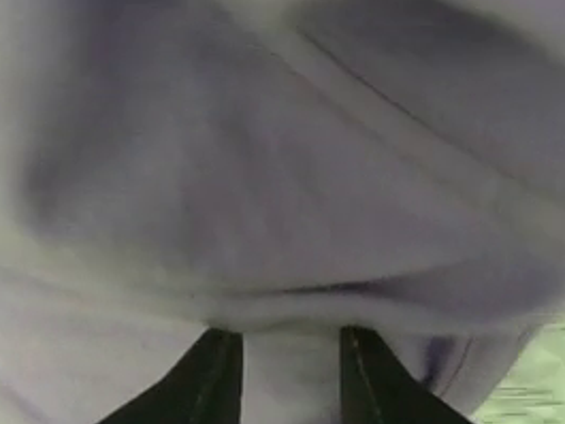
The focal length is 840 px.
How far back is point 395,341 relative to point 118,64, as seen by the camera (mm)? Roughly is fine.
32 mm.
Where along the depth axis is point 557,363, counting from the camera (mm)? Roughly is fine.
146 mm.
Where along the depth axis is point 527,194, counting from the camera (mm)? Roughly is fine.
108 mm.
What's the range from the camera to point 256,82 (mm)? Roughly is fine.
106 mm.
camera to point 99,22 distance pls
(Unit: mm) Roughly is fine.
104 mm.
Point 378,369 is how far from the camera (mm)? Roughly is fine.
114 mm.
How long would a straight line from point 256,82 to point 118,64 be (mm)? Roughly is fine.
18 mm.
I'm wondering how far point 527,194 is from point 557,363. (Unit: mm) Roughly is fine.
50 mm.
